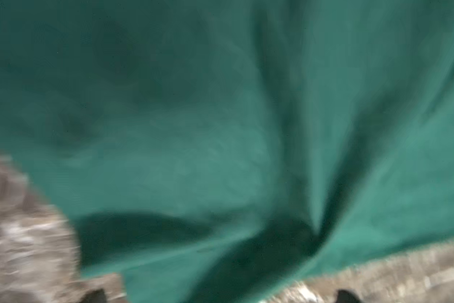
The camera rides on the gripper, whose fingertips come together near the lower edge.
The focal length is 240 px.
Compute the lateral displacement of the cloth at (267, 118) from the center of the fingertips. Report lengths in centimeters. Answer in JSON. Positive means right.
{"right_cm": 3}
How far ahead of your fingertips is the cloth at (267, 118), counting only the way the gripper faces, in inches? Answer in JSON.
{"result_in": 3}
